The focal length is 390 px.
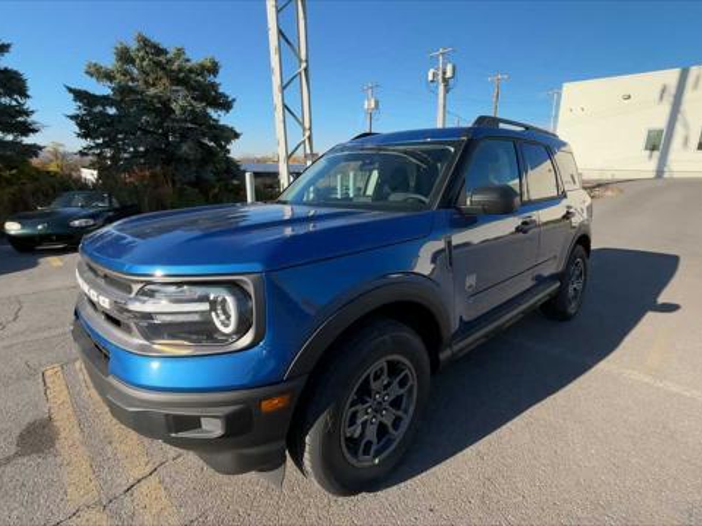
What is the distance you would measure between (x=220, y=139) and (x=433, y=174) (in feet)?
51.5

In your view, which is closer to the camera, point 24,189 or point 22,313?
point 22,313

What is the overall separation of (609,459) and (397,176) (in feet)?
7.09

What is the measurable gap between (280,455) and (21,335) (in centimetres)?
378

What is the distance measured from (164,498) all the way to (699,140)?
34625 mm

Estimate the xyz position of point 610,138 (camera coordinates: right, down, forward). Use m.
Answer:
(19.96, -9.59, 28.86)

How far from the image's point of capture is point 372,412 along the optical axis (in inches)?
81.2

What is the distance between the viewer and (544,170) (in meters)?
3.54

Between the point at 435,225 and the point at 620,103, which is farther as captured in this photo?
the point at 620,103

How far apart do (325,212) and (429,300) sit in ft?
2.70

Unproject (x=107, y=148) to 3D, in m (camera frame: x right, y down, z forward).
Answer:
(-9.04, -4.29, 15.12)

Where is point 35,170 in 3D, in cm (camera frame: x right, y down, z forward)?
(-1078, -320, 1405)

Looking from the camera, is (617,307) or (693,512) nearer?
(693,512)

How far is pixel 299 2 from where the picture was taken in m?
8.83

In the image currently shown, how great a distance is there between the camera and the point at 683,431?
7.91 ft

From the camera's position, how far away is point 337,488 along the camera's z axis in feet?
6.34

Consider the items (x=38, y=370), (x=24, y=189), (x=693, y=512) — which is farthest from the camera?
(x=24, y=189)

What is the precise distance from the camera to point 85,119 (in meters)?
14.6

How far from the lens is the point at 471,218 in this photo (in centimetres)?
241

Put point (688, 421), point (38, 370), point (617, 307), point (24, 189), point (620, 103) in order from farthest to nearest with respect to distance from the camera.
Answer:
point (620, 103)
point (24, 189)
point (617, 307)
point (38, 370)
point (688, 421)

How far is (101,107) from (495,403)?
56.1ft

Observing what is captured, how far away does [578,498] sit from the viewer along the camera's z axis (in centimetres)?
194

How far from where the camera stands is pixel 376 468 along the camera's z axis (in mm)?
2072
